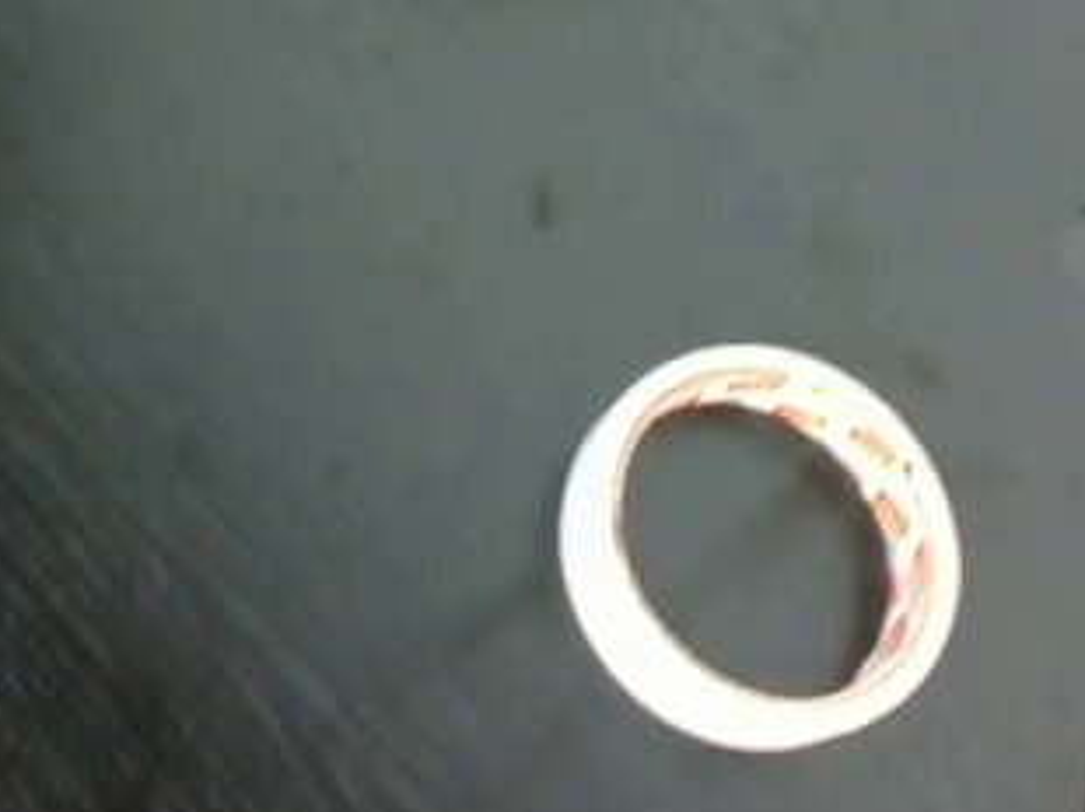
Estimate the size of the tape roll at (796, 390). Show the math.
Actual size ≈ 9.3 cm
Opposite edges: (666, 364), (849, 730)
Size in the image = √((849 − 666)² + (730 − 364)²) = 409 px
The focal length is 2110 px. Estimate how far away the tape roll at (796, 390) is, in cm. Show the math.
Depth = focal length × actual size / size in the image = 2110 × 9.3 / 409 = 48.0 cm
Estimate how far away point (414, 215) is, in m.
0.526
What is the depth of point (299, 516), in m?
0.488
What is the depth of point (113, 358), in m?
0.491
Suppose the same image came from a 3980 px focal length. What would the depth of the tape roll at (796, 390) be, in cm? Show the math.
Depth = focal length × actual size / size in the image = 3980 × 9.3 / 409 = 90.5 cm
